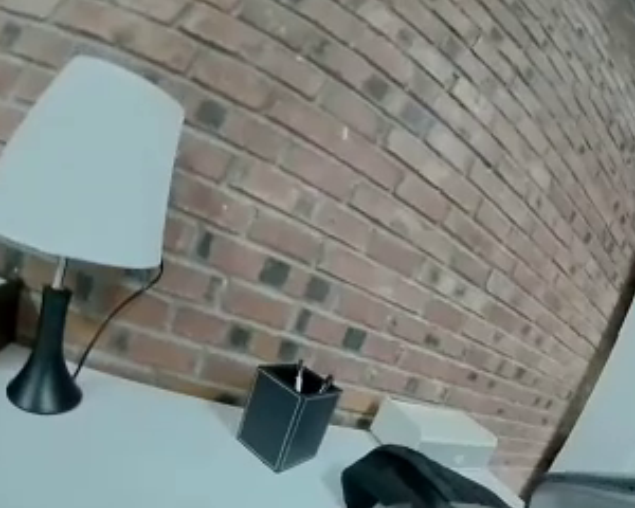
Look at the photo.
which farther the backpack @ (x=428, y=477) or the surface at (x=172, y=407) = surface at (x=172, y=407)
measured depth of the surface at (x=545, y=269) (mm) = 707
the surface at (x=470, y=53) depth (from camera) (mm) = 584
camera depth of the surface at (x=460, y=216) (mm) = 614
